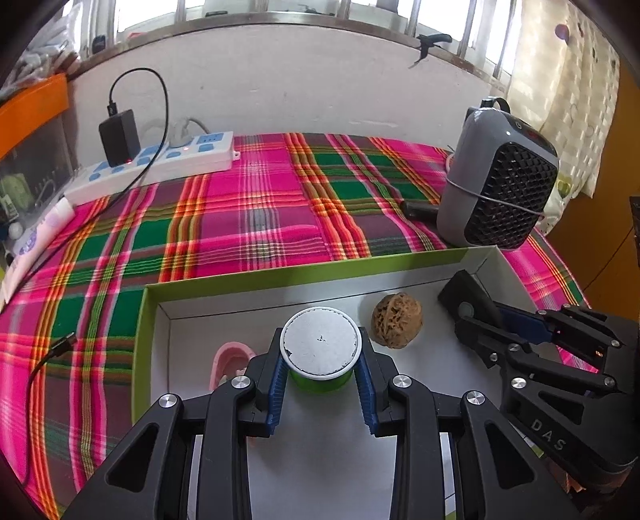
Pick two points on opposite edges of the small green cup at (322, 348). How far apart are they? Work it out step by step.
Real span: about 3.4 cm
Edge pixels: (280, 348), (361, 348)
Span in the image = 361 - 280 = 81 px
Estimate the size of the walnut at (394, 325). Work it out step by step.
Real span: about 3.1 cm
Edge pixels: (387, 347), (406, 293)
Span in the image = sqrt((406 - 387)^2 + (347 - 293)^2) = 57 px
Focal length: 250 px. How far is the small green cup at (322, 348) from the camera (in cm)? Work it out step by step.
Depth = focal length * real span / span in the image = 250 * 3.4 / 81 = 10.5 cm
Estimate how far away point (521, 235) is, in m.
0.18
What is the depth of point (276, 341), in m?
0.11
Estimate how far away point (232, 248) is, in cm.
17.4
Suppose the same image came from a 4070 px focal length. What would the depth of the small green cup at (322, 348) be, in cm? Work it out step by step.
Depth = focal length * real span / span in the image = 4070 * 3.4 / 81 = 170.8 cm
